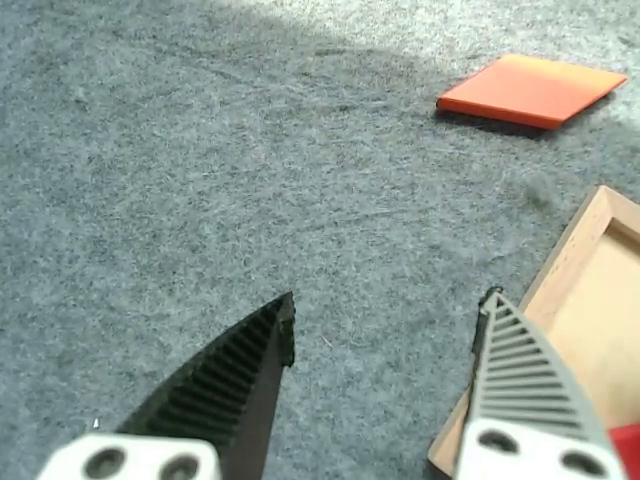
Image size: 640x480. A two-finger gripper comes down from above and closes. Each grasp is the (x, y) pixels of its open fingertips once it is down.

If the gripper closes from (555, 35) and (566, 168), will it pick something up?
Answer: Yes

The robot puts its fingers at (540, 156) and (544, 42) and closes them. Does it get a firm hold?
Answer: Yes

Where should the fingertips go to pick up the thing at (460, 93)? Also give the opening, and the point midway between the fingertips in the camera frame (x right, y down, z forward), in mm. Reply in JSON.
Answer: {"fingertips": [[518, 151], [533, 42]], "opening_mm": 48, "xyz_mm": [84, -59, 184]}

